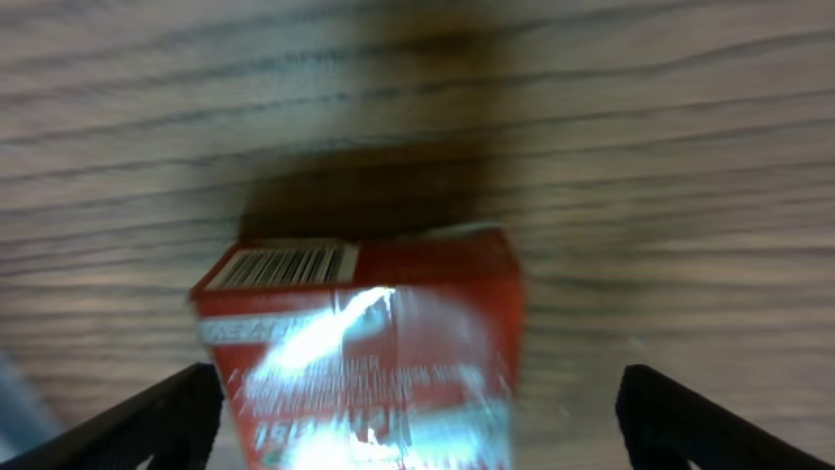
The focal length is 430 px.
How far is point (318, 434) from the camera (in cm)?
9.6
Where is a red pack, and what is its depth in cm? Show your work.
Pixel: (360, 333)
Edge pixels: (212, 351), (519, 347)
Apparent size = sqrt((519 - 212)^2 + (351 - 347)^2) = 307 px
Physical size: about 6.4 cm
Distance = focal length * physical size / apparent size = 430 * 6.4 / 307 = 9.0 cm
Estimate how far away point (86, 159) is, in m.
0.10
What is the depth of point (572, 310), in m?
0.13
